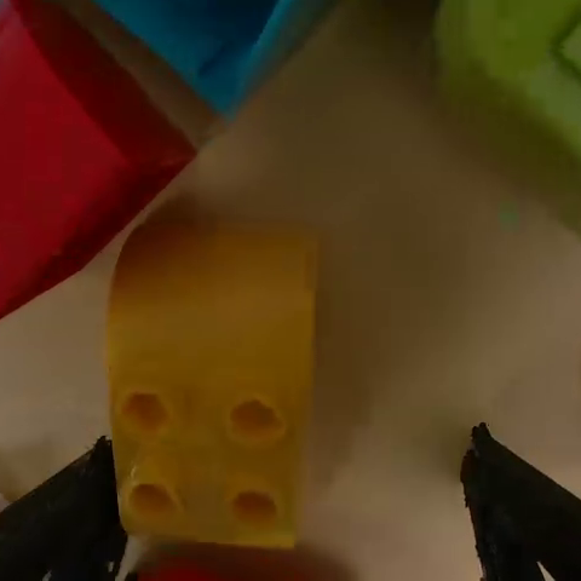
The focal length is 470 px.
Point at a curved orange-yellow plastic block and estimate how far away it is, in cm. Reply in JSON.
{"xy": [211, 317], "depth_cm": 7.2}
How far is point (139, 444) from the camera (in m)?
0.077
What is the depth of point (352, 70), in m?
0.080
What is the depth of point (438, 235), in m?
0.089
